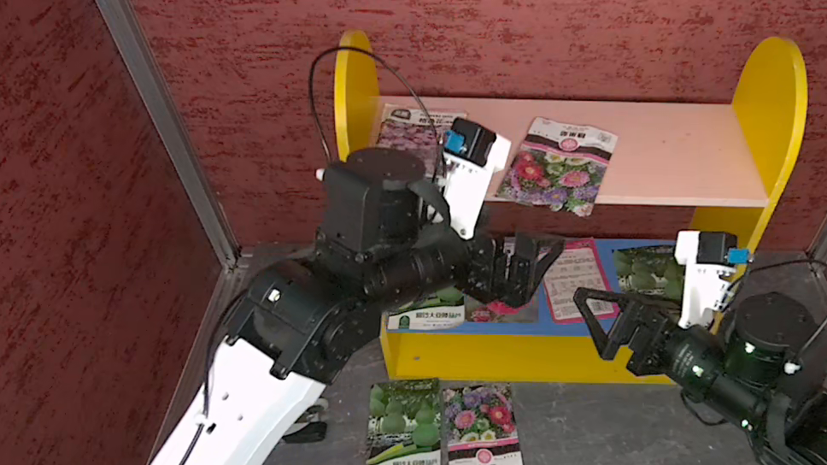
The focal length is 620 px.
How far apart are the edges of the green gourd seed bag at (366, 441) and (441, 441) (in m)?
0.117
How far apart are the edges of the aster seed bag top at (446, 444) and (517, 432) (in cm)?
11.4
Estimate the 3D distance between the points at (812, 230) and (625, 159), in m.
0.653
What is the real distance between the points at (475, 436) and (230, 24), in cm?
72.1
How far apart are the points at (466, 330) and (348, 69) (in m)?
0.410
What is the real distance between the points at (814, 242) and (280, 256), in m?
1.073
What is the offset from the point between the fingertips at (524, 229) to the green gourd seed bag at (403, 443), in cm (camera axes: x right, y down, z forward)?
-17.4, 28.8, 34.9
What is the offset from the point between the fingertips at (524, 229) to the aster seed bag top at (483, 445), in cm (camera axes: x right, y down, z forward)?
-5.0, 29.0, 33.9
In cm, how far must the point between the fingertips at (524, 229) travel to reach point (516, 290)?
10.2
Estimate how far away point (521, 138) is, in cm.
79.9
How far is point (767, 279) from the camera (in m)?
1.197
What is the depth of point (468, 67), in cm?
96.1
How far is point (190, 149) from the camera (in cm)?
106.8
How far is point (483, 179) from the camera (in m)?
0.516
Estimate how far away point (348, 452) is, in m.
0.964
